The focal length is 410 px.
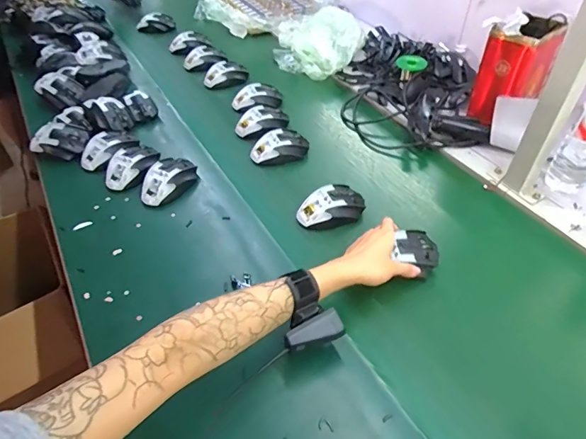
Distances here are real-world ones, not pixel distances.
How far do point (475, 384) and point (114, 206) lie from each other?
0.78 meters

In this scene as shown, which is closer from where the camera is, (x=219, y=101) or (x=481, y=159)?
(x=481, y=159)

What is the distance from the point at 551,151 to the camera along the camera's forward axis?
0.70 m

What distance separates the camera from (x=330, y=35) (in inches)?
40.96

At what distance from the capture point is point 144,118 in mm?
894

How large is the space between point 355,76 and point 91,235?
708 millimetres

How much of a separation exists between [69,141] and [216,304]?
0.56 m

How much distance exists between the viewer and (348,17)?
1.12m

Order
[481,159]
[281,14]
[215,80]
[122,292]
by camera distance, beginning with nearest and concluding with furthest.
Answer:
1. [122,292]
2. [481,159]
3. [215,80]
4. [281,14]

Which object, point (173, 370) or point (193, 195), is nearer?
point (173, 370)

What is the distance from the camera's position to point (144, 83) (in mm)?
1027

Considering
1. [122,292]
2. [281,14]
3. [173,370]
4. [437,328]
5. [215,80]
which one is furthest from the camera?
[281,14]

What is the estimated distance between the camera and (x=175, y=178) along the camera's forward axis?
718 millimetres

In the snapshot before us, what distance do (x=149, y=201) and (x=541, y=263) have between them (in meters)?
0.74

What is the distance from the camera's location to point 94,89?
95.6 cm

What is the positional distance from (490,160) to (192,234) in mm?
577

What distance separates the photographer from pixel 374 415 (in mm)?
470

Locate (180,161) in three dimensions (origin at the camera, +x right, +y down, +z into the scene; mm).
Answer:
(-208, -106, 758)

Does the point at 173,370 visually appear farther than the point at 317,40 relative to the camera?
No

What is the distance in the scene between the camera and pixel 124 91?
0.94m

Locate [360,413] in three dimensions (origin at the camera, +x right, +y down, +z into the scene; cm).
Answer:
(7.7, 22.3, 47.2)

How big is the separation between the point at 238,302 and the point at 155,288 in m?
0.22

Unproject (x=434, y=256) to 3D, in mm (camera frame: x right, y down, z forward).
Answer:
(207, 54, 603)
